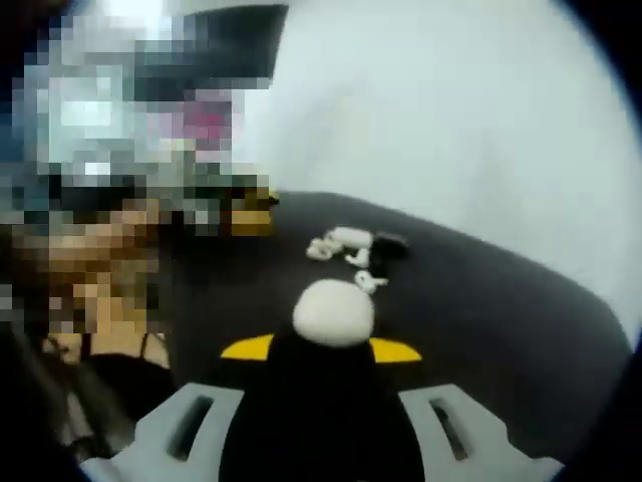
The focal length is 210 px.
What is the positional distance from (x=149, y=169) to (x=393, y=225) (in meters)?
0.47

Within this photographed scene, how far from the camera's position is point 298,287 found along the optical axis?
187mm

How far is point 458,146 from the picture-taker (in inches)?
19.09

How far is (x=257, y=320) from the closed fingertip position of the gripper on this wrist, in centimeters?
5.7

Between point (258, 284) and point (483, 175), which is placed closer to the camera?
point (258, 284)

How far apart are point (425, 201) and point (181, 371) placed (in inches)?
27.54

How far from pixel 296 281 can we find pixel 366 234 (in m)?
0.14

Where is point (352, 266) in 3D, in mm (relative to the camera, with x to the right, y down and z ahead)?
(36, 27, 239)

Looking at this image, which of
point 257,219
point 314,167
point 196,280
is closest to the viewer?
point 196,280

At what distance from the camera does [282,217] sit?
1.373 feet

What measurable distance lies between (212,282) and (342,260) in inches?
5.86

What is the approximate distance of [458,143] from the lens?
0.48m

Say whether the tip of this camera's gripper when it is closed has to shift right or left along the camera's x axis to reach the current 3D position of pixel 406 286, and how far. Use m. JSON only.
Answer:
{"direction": "right", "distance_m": 0.078}

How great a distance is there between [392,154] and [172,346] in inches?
29.72

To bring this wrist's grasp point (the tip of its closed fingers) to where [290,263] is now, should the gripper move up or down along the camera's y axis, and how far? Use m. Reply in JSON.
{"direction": "up", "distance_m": 0.033}

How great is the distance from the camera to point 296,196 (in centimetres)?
70.6

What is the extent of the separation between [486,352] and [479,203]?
1.741 ft

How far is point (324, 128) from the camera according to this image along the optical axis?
0.84 m

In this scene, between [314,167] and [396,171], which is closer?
[396,171]

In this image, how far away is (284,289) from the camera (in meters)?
0.18

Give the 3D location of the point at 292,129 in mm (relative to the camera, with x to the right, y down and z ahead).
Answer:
(-150, -593, 986)

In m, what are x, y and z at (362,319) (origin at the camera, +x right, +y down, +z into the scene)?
(0.024, 0.044, 0.114)

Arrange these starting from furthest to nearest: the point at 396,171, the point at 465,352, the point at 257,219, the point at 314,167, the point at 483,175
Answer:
the point at 314,167
the point at 396,171
the point at 483,175
the point at 257,219
the point at 465,352

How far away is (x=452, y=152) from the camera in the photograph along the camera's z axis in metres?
0.50

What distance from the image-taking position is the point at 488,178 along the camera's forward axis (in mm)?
442

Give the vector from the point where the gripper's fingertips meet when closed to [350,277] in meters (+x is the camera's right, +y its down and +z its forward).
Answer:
(0.019, -0.020, 0.087)
